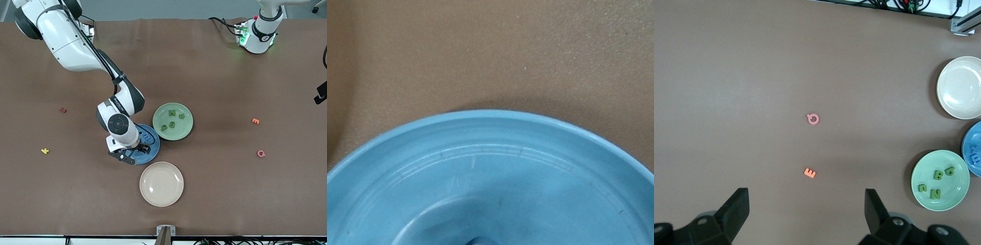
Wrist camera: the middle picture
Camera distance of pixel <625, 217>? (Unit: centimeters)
15.4 centimeters from the camera.
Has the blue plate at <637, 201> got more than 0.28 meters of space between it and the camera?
No
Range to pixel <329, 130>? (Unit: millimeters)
The camera is 170 millimeters from pixel <329, 130>.
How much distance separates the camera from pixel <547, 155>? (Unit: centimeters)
The camera is 15.2 centimeters from pixel <547, 155>.
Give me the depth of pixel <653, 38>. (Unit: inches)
The camera is 6.2 inches from pixel <653, 38>.
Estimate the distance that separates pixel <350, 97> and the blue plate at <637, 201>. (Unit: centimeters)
Looks like 14.3 centimeters.
